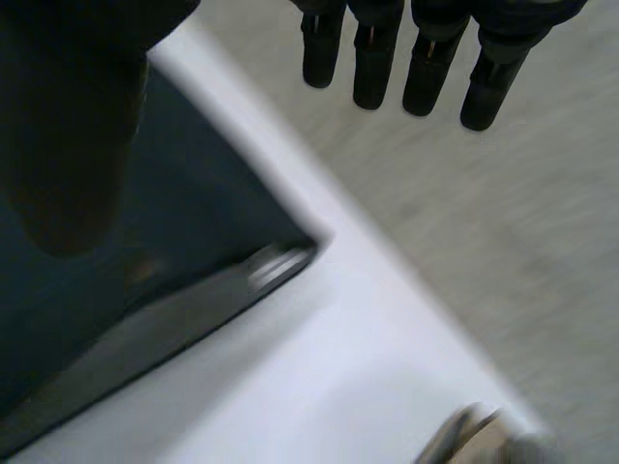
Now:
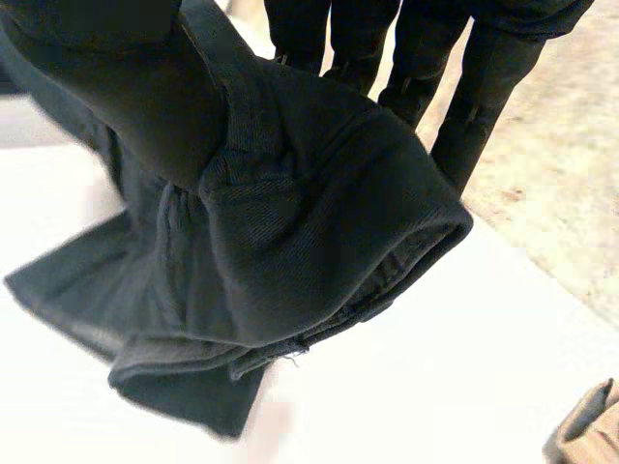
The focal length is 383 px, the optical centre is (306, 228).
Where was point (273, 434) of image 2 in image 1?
out of view
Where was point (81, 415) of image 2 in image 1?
out of view
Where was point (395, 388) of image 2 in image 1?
[240, 420]
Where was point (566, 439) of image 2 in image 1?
out of view
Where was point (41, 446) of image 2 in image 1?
out of view
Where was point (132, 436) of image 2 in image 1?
out of view
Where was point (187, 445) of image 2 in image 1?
out of view
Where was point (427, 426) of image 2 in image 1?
out of view
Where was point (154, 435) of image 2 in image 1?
out of view
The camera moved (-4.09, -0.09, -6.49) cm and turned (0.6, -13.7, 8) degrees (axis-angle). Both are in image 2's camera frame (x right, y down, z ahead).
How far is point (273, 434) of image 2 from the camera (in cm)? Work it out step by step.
In image 1: out of view, so can't triangulate
Depth by eye: about 27.2 cm
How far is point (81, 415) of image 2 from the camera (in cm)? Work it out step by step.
In image 1: out of view, so can't triangulate
Depth by eye: about 23.6 cm
